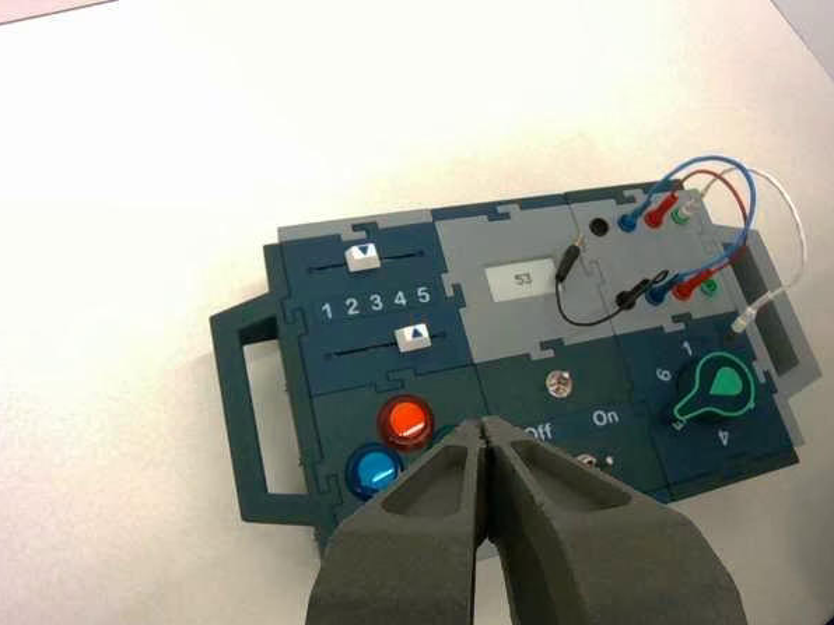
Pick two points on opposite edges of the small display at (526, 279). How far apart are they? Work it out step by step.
Actual span ≈ 4.5 cm
Endpoints: (489, 285), (553, 275)
Span in the image = √((553 − 489)² + (285 − 275)²) = 65 px
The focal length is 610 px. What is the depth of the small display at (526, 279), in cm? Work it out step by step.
Depth = focal length × actual span ÷ span in the image = 610 × 4.5 ÷ 65 = 42.2 cm
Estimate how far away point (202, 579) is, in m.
0.38
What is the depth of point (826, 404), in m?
0.52
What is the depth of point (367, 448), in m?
0.34
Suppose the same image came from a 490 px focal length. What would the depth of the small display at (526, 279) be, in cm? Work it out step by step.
Depth = focal length × actual span ÷ span in the image = 490 × 4.5 ÷ 65 = 33.9 cm
